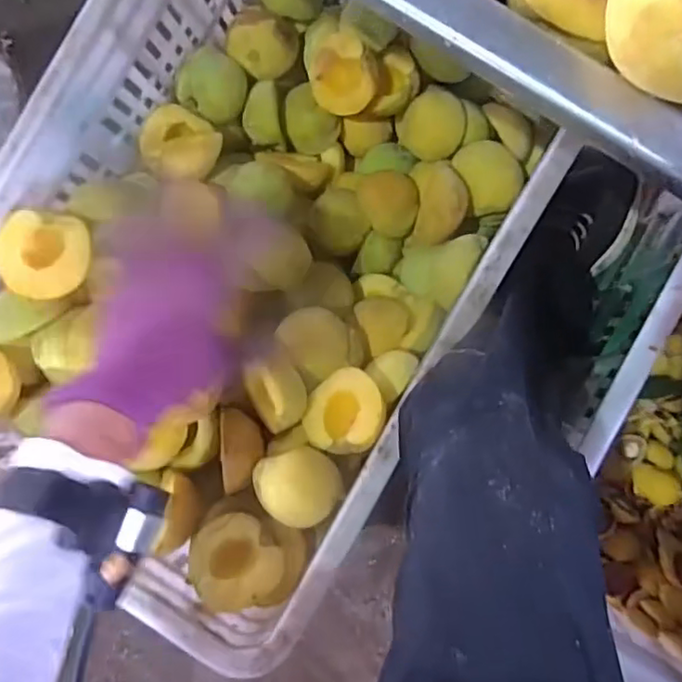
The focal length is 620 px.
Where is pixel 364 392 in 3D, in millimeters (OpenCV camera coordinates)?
(17, 37, 446)

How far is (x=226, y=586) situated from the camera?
1.426 feet

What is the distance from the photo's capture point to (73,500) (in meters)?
0.305

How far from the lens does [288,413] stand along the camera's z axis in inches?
17.84

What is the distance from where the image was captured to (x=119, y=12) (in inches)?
18.23

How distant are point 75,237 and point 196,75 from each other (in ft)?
0.597

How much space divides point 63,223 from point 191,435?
0.187 m

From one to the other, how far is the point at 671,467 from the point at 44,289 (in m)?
0.507

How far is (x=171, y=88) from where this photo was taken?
558 mm

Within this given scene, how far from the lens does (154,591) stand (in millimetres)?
430

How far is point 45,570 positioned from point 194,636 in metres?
0.164

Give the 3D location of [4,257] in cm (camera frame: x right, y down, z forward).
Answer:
(-25.0, -6.3, 46.9)

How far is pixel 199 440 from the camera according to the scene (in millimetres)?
492

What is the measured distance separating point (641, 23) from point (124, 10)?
1.311 ft

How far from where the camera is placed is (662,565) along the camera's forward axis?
0.476 meters

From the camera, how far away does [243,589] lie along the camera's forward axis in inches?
17.02

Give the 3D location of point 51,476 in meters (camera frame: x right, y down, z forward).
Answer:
(-0.138, 0.065, 0.303)

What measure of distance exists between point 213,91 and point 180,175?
0.089 metres
